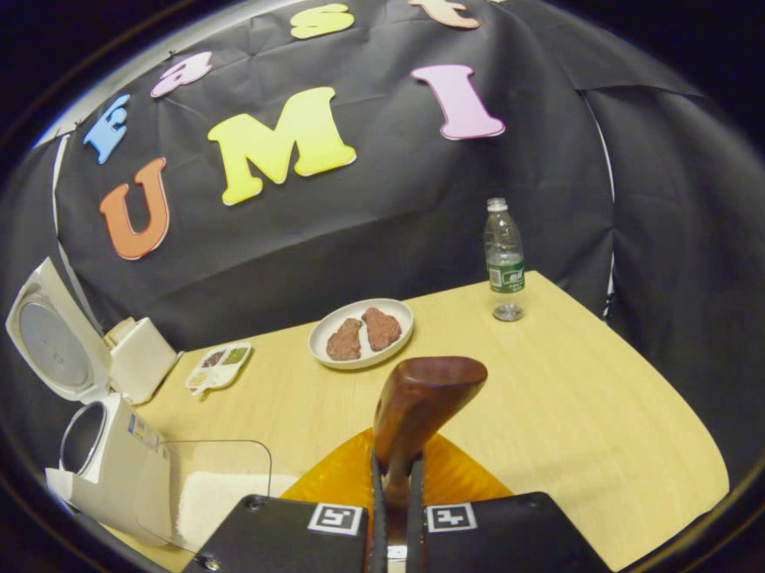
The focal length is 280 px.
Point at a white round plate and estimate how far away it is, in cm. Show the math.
Position in the image: (388, 306)
Edge pixels: (309, 351), (412, 317)
Span in the image = sqrt((412 - 309)**2 + (351 - 317)**2) = 108 px
Actual span ~ 20.2 cm
Depth = focal length * actual span / span in the image = 280 * 20.2 / 108 = 52.4 cm
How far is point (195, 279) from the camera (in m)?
0.635
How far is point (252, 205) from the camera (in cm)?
58.6
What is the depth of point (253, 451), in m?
0.317
